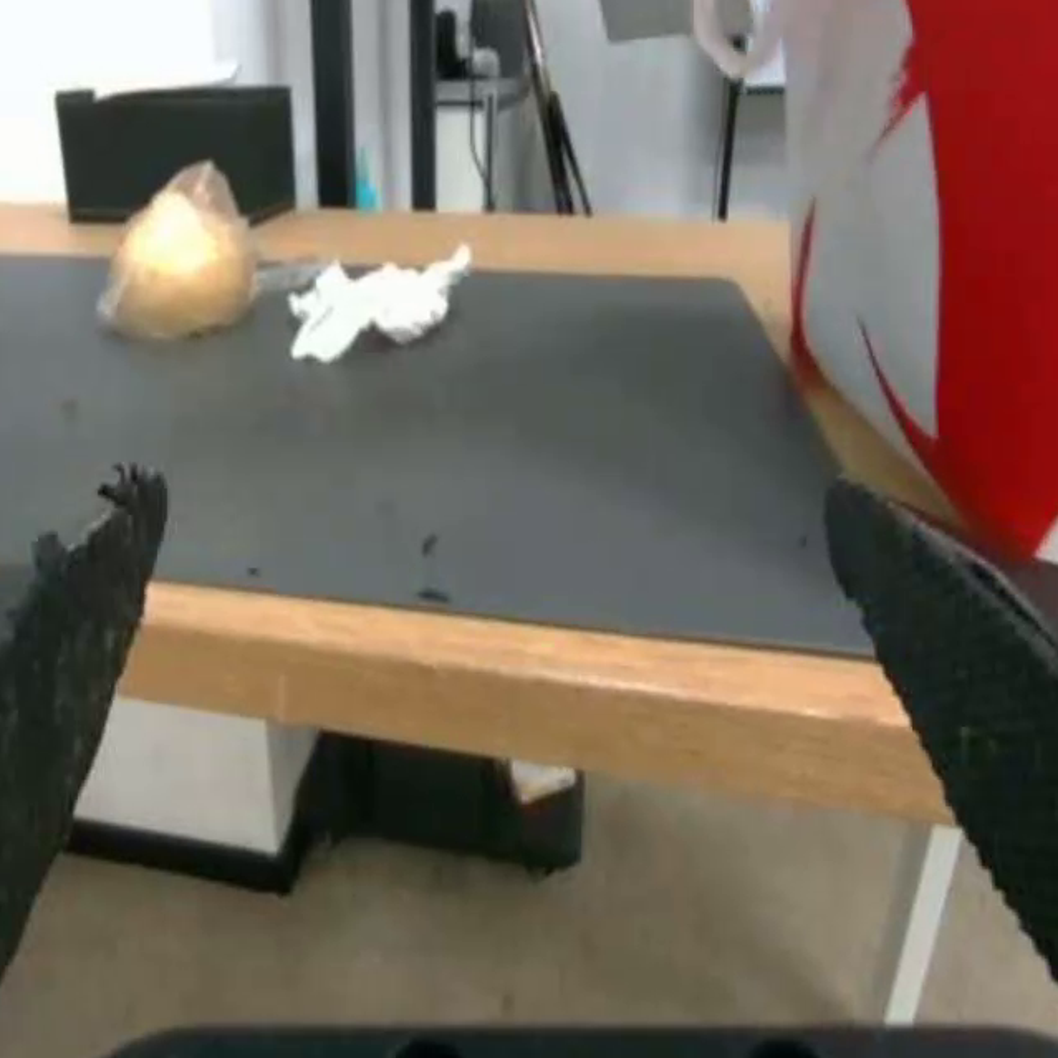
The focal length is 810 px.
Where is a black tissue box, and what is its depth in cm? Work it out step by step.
Position in the image: (123, 143)
Edges: (62, 157), (291, 152)
Apparent size = sqrt((291 - 62)**2 + (157 - 152)**2) = 229 px
True size ~ 23.2 cm
Depth = focal length * true size / apparent size = 810 * 23.2 / 229 = 82.1 cm
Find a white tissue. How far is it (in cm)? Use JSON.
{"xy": [399, 300], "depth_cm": 45.6}
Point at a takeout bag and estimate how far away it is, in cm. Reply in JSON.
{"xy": [1007, 106], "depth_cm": 19.9}
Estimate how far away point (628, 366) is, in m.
0.42
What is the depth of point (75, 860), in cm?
116.5
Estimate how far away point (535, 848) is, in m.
1.19
